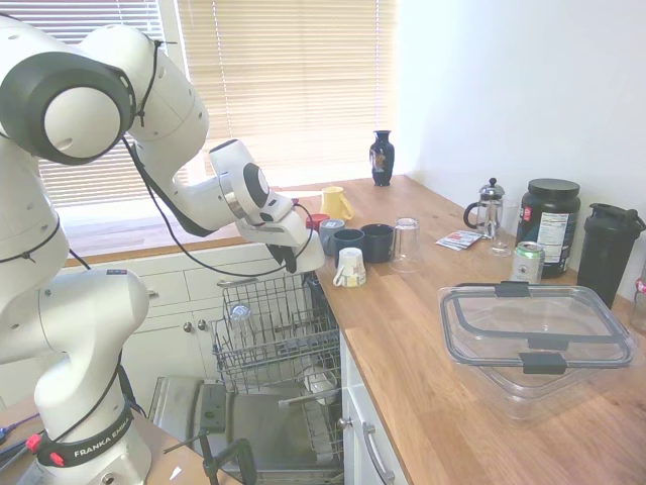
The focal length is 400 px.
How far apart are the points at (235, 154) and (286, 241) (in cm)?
22.3
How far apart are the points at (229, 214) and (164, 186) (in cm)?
13.2
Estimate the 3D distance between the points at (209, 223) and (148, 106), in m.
0.264
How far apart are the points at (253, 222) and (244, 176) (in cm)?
13.0
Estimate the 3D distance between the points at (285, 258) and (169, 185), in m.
0.322
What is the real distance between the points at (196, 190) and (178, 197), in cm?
4.1
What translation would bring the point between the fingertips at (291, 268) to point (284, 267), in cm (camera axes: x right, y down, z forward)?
-1.7, -0.3, -0.8
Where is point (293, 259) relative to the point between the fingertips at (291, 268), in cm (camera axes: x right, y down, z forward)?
0.7, -2.4, -2.3
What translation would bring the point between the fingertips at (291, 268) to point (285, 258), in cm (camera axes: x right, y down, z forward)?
-1.1, -2.7, -4.0
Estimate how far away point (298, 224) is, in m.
0.865
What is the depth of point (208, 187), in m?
0.753
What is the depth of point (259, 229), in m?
0.927
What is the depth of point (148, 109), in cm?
57.3
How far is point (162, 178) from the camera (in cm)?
73.6
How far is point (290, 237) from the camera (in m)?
0.873
